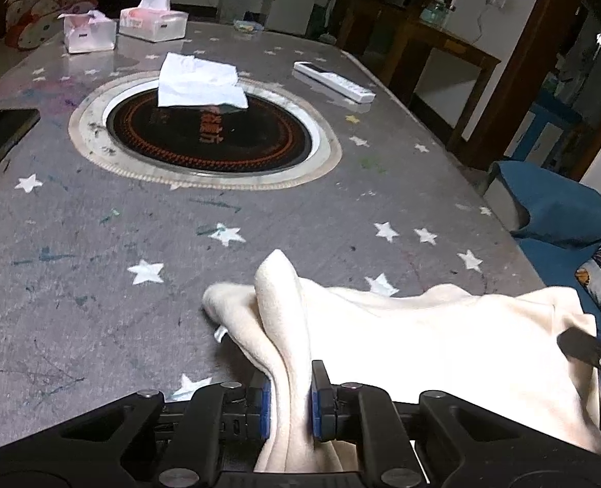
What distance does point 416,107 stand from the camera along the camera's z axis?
9.525 ft

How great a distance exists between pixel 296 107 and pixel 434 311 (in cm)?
38.9

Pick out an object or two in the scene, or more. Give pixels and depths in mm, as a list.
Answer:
- round black hotplate (212, 131): 399 mm
- grey star-patterned table (32, 275): 201 mm
- folded white cloth (201, 83): 484 mm
- cream garment (417, 342): 186 mm
- white remote (335, 81): 608 mm

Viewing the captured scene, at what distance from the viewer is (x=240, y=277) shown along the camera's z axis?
9.89 inches

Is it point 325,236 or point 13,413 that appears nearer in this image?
point 13,413

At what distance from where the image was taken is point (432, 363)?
178mm

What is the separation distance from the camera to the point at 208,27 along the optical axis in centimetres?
78.5

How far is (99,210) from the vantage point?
0.260 metres

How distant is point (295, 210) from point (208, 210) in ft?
0.240

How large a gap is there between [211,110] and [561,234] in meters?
1.221

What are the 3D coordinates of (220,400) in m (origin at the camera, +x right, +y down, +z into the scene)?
(-0.021, 0.040, 0.091)

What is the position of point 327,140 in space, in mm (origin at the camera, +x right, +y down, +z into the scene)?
(33, -126, 449)

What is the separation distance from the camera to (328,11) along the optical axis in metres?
4.015

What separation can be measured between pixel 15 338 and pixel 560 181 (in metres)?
1.489

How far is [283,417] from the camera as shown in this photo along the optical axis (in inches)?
4.89

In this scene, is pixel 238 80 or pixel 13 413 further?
pixel 238 80

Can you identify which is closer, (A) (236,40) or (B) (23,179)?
(B) (23,179)

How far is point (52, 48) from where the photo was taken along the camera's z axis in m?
0.527
